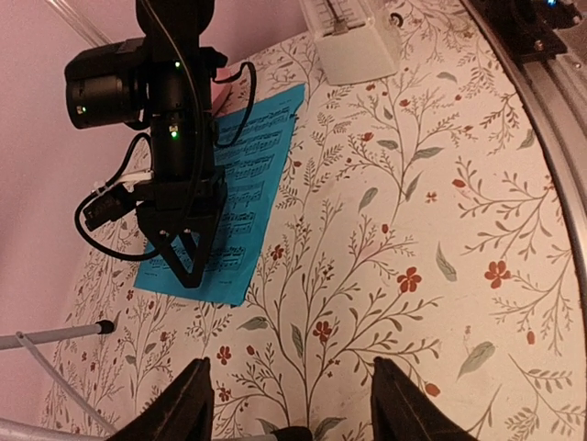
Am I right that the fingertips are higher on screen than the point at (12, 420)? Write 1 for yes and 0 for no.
1.

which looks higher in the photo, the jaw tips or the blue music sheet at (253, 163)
In the photo, the blue music sheet at (253, 163) appears higher than the jaw tips.

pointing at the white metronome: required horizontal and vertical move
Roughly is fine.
About 69mm right and 140mm up.

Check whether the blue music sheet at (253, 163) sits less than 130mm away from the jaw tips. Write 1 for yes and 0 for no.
0

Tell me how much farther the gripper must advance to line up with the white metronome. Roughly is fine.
About 294mm, forward only.

